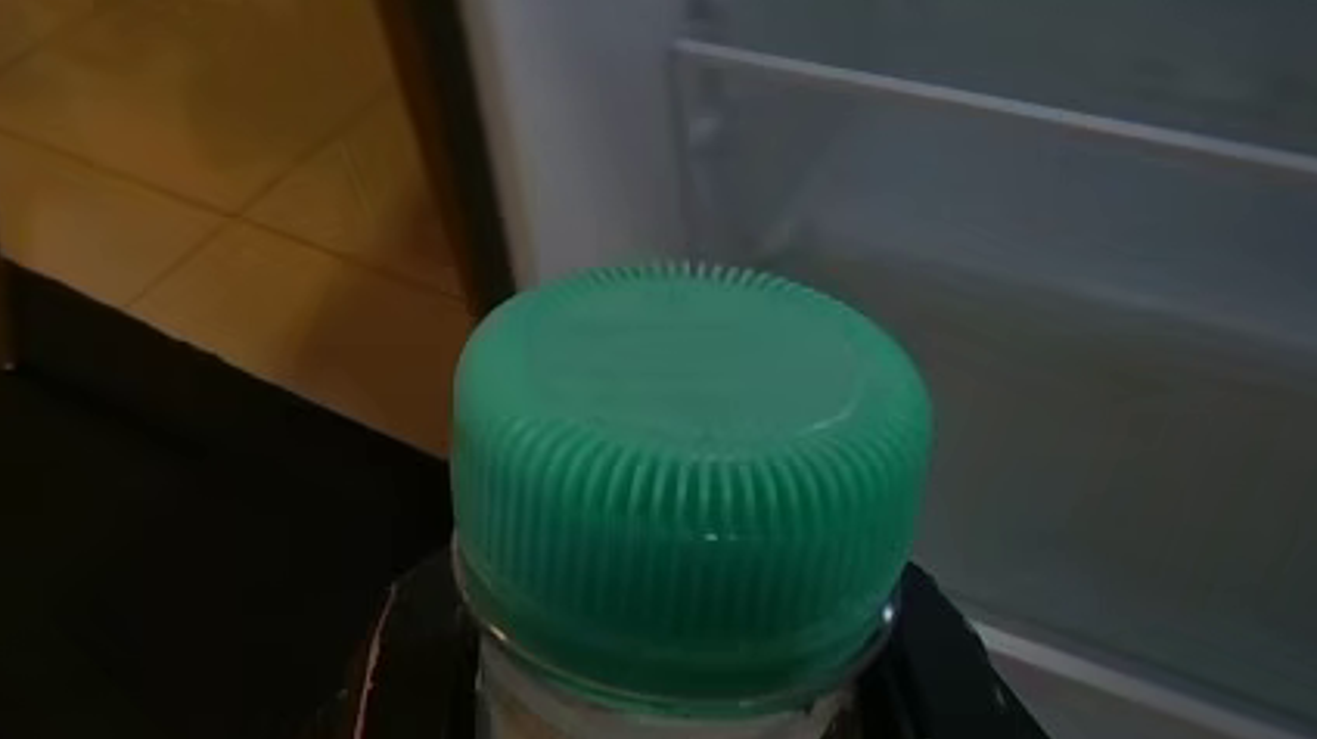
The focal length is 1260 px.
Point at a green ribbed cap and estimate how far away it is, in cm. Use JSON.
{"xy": [688, 457], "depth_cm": 6.7}
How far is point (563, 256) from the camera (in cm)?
53.8
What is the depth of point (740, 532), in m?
0.068
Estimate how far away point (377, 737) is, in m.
0.067
